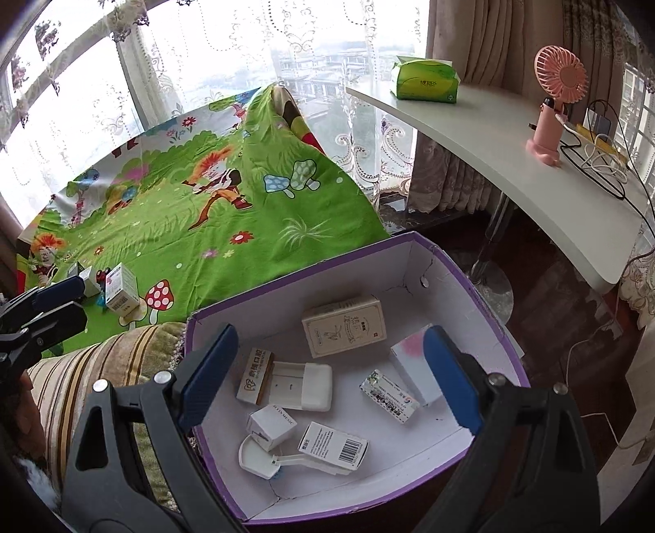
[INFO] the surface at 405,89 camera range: 16.0 inches
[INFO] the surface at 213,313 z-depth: 10.5 inches
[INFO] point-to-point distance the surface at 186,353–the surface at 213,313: 2.4 inches
